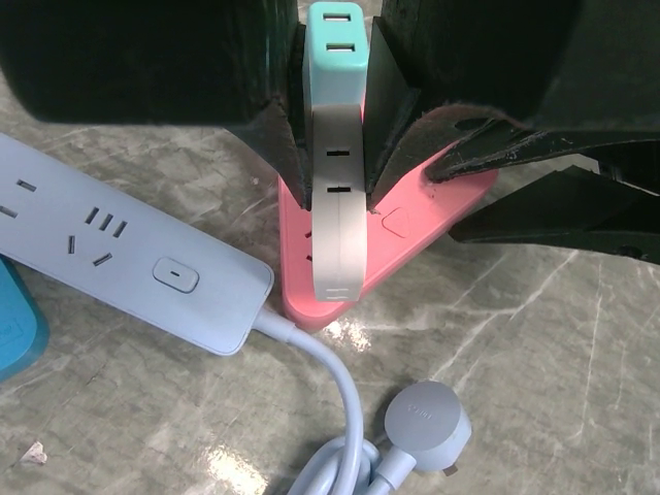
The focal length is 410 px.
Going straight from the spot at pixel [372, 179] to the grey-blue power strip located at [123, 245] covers 0.11 meters.
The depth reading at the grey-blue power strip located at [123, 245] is 0.17 meters.
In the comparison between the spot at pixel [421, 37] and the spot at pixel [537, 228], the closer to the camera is the spot at pixel [421, 37].
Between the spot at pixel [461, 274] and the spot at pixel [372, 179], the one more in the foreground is the spot at pixel [372, 179].
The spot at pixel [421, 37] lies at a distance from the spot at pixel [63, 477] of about 0.20 meters.
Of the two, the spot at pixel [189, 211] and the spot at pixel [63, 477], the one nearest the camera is the spot at pixel [63, 477].
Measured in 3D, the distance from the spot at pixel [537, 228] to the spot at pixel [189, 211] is 0.17 meters.
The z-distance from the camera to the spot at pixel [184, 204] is 0.21 meters.
